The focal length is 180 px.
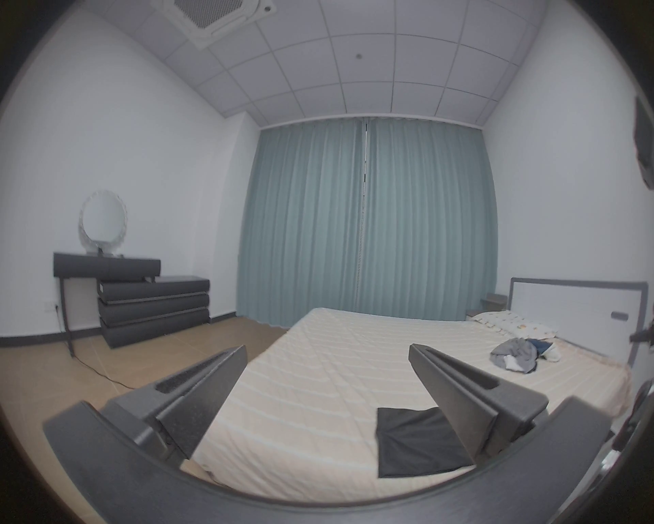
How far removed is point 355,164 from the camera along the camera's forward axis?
199.9 cm

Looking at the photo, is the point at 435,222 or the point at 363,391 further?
the point at 435,222

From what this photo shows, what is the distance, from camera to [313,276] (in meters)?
2.082

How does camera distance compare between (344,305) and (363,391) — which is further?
(344,305)

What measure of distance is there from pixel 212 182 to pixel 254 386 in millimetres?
2428

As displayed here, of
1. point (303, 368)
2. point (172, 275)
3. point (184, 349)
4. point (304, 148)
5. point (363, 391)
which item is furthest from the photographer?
point (304, 148)

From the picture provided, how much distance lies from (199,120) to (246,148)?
78.6 centimetres

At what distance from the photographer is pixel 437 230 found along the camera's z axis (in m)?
1.769

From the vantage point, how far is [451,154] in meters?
1.726

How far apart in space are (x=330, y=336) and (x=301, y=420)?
2.110 ft

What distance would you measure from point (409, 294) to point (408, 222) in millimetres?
801

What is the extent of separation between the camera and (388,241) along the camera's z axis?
1896 millimetres

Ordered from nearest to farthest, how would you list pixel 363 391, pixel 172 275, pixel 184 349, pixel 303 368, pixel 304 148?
pixel 363 391, pixel 303 368, pixel 184 349, pixel 172 275, pixel 304 148

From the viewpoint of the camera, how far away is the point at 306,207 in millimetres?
2129

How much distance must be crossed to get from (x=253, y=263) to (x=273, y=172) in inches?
51.13

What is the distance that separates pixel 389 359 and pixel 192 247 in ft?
8.049

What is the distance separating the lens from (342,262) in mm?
2010

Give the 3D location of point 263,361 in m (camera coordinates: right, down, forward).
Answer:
(-0.258, 0.401, 0.635)

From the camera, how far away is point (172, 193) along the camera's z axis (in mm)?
1550

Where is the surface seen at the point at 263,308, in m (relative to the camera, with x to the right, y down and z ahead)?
(-0.833, 0.613, 2.219)

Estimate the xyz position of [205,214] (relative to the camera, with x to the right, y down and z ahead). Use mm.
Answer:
(-1551, -619, 1947)

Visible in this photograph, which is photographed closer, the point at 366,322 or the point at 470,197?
the point at 366,322

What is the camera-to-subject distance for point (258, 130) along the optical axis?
2.283 m
